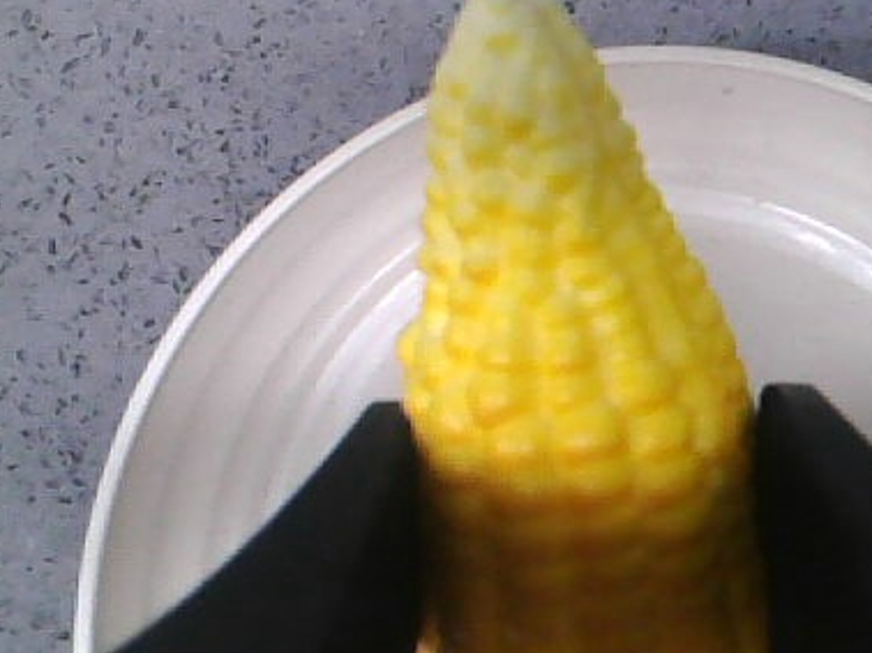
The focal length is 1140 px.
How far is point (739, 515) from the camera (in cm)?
11.1
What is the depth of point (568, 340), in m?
0.103
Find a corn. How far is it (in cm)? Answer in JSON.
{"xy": [577, 393], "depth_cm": 10.3}
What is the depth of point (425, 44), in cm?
24.1
